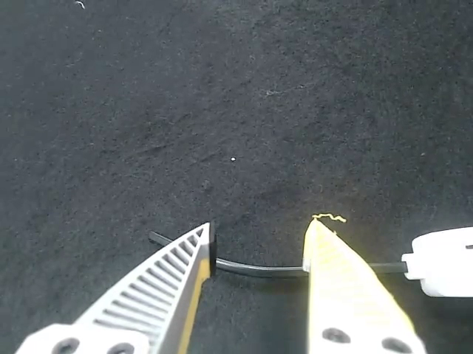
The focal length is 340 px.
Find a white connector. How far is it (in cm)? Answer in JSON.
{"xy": [440, 259], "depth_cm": 14.9}
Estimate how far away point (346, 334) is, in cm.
7.1
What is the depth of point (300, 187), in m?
0.186
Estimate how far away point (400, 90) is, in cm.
20.0
